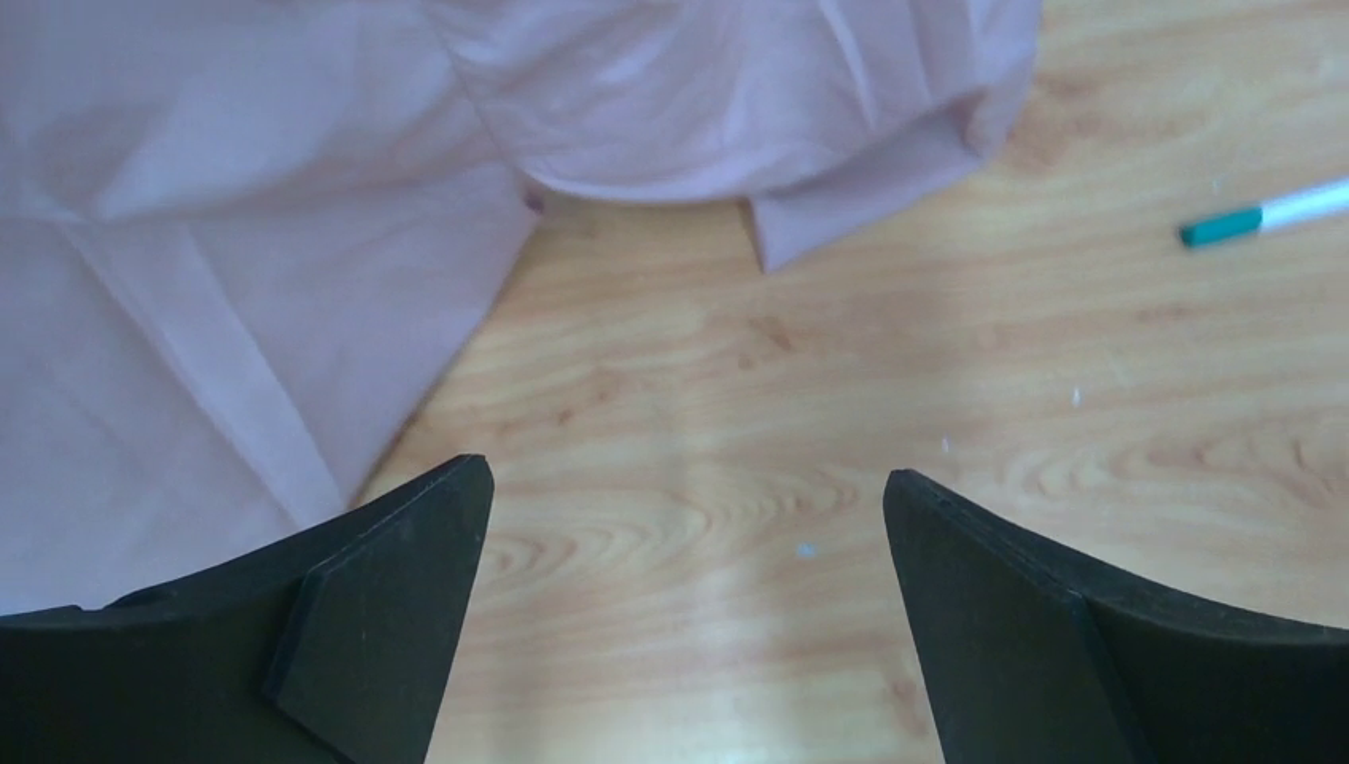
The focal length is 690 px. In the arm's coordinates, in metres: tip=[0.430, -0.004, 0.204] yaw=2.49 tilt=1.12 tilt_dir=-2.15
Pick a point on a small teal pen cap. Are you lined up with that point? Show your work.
Small teal pen cap: at (1233, 223)
Where the gripper would land if lowered vertically: (746, 519)
Gap right in the image ≈ 0.233 m
Gap up in the image ≈ 0.140 m
Image right, in the arm's axes = (cos(yaw), sin(yaw)) = (cos(2.49), sin(2.49)) = (-0.795, 0.606)
Image up, in the arm's axes = (-sin(yaw), cos(yaw)) = (-0.606, -0.795)
Move = gap right * image right + gap up * image up = 0.233 * (-0.795, 0.606) + 0.140 * (-0.606, -0.795) = (-0.270, 0.030) m
New position = tip + move = (0.430, -0.004) + (-0.270, 0.030) = (0.160, 0.026) m
Distance to move = sqrt((-0.270)^2 + 0.030^2) = 0.272 m
Lined up (within 0.02 m)? 0.272 >= 0.02, so no
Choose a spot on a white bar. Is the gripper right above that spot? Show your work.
White bar: at (1286, 210)
Where the gripper would land if lowered vertically: (746, 519)
Gap right in the image ≈ 0.257 m
Gap up in the image ≈ 0.146 m
Image right, in the arm's axes = (cos(yaw), sin(yaw)) = (cos(2.49), sin(2.49)) = (-0.795, 0.606)
Image up, in the arm's axes = (-sin(yaw), cos(yaw)) = (-0.606, -0.795)
Move = gap right * image right + gap up * image up = 0.257 * (-0.795, 0.606) + 0.146 * (-0.606, -0.795) = (-0.293, 0.040) m
New position = tip + move = (0.430, -0.004) + (-0.293, 0.040) = (0.137, 0.036) m
Distance to move = sqrt((-0.293)^2 + 0.040^2) = 0.296 m
Lined up (within 0.02 m)? 0.296 >= 0.02, so no
